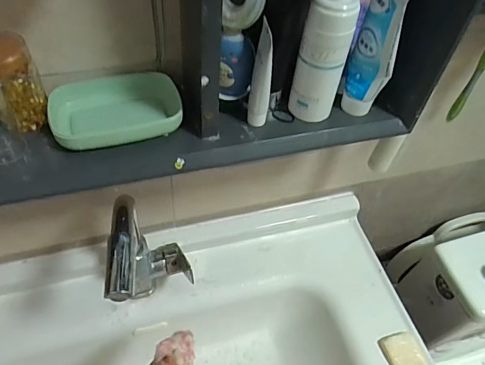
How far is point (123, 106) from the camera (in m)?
0.407
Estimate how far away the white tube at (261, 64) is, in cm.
40.3
